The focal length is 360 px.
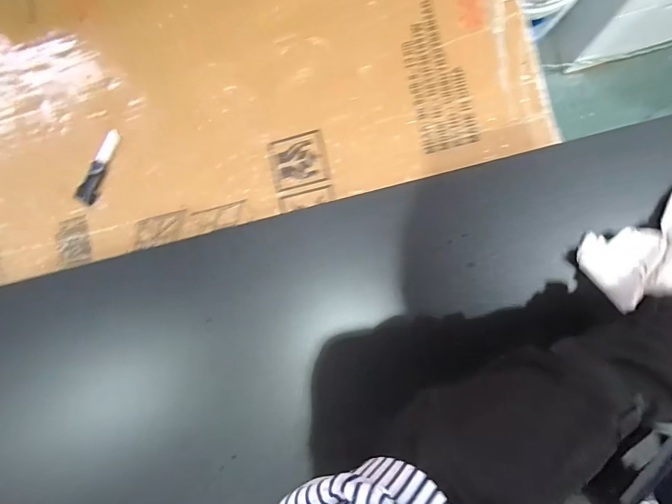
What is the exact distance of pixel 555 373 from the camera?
25.1 centimetres

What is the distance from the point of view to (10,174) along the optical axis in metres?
0.45

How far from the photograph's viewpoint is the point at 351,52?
1.387 feet

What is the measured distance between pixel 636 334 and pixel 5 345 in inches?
35.20

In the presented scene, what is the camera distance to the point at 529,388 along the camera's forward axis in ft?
0.80

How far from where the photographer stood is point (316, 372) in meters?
0.40

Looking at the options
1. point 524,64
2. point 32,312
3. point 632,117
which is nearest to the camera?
point 524,64

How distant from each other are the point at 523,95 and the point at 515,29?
0.07 meters

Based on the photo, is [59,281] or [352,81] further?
[59,281]

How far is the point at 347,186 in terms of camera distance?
1.377ft

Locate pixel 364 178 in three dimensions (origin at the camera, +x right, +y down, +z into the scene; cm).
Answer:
(3.3, -8.5, 42.0)

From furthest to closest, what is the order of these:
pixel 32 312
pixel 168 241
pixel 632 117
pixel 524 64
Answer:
pixel 632 117 → pixel 32 312 → pixel 168 241 → pixel 524 64

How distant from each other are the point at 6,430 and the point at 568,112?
5.087ft

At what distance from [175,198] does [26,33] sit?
1.010 ft

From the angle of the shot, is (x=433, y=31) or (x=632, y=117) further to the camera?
(x=632, y=117)

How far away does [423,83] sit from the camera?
404 mm

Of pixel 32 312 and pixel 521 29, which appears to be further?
pixel 32 312

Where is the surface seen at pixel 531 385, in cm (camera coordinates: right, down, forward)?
(13.3, 9.1, 24.6)

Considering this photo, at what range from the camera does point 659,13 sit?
3.150 feet

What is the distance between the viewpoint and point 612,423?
232mm

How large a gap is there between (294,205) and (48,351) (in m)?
0.67

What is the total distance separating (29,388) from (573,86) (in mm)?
1526

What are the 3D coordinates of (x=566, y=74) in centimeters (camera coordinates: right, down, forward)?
(65.8, -50.6, 103.4)
